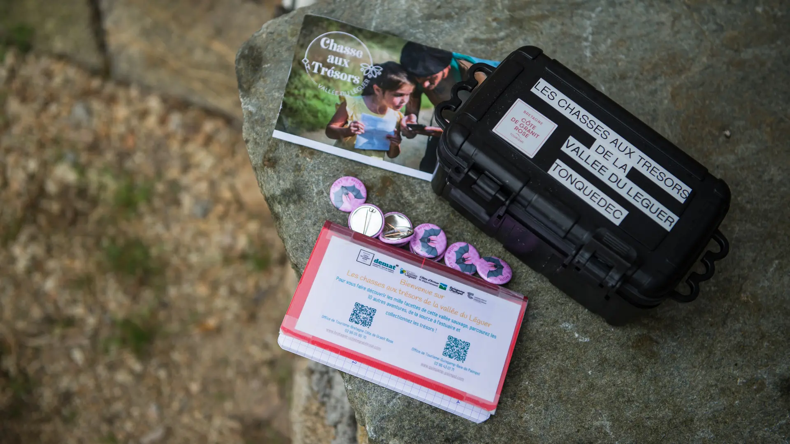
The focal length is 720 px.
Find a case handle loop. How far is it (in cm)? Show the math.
Position in the image: (708, 269)
Edge pixels: (681, 301), (726, 238)
Span in pixels = sqrt((726 - 681)^2 + (301 - 238)^2) = 77 px
Physical span: about 4.8 cm
Depth = focal length * physical span / span in pixels = 720 * 4.8 / 77 = 44.9 cm
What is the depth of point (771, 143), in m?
0.540
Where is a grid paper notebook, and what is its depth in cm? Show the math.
Position in the image: (383, 379)
Edge pixels: (277, 338), (487, 417)
Span in pixels = sqrt((487 - 277)^2 + (417 - 338)^2) = 224 px
Physical span: about 14.7 cm
Depth = focal length * physical span / span in pixels = 720 * 14.7 / 224 = 47.2 cm
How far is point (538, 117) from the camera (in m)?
0.437
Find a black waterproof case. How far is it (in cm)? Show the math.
Position in the image: (579, 186)
Edge pixels: (454, 96), (707, 279)
Span in pixels = sqrt((707 - 454)^2 + (279 - 96)^2) = 312 px
Physical span: about 18.7 cm
Depth = focal length * physical span / span in pixels = 720 * 18.7 / 312 = 43.2 cm
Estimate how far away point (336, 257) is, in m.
0.484
